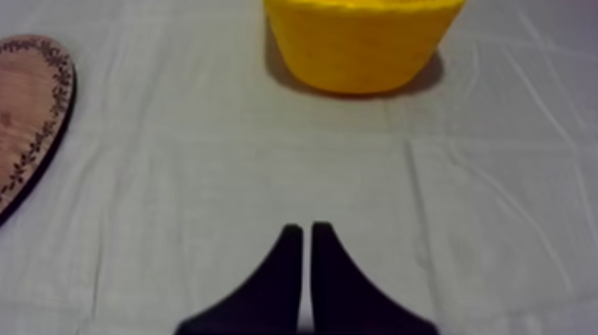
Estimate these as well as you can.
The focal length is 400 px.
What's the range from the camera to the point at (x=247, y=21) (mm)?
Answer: 418 millimetres
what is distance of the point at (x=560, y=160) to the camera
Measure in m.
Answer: 0.322 metres
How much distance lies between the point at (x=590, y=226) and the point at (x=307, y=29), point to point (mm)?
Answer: 295 millimetres
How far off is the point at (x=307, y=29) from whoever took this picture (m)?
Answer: 0.285 metres
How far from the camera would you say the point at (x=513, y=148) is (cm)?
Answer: 32.7 centimetres
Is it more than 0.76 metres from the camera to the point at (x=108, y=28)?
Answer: no
